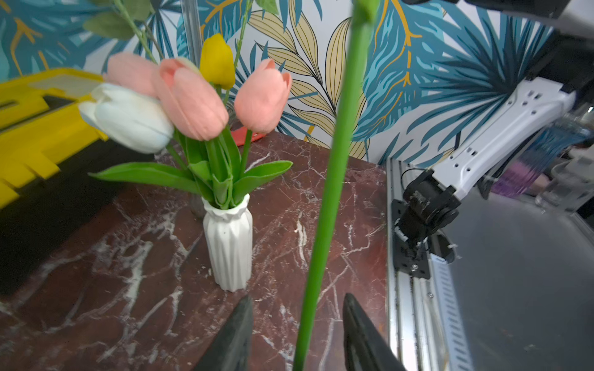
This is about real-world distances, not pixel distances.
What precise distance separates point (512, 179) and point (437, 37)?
1.583 feet

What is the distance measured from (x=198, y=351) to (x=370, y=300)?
28.1 centimetres

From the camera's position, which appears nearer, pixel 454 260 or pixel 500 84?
pixel 454 260

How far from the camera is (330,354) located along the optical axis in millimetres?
306

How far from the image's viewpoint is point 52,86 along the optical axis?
14.40 inches

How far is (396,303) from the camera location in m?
0.378

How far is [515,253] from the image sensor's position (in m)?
0.502

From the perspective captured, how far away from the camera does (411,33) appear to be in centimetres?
52.9

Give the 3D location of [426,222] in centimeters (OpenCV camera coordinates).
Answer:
(24.9, 6.7, 39.7)

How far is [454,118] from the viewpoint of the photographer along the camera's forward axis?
0.608 m

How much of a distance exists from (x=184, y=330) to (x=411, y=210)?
448 millimetres

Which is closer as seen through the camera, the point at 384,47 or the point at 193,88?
the point at 193,88

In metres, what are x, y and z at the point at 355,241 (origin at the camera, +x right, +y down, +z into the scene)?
(0.131, 0.118, 0.458)

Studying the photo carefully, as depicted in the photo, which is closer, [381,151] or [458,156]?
[458,156]

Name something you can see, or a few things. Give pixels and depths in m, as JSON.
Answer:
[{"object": "white ribbed vase", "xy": [229, 243], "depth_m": 0.257}, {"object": "stem", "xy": [334, 160], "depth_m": 0.059}]

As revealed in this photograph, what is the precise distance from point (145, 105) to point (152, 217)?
370 millimetres

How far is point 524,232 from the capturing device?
1.845 ft

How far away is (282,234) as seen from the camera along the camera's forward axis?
0.439m
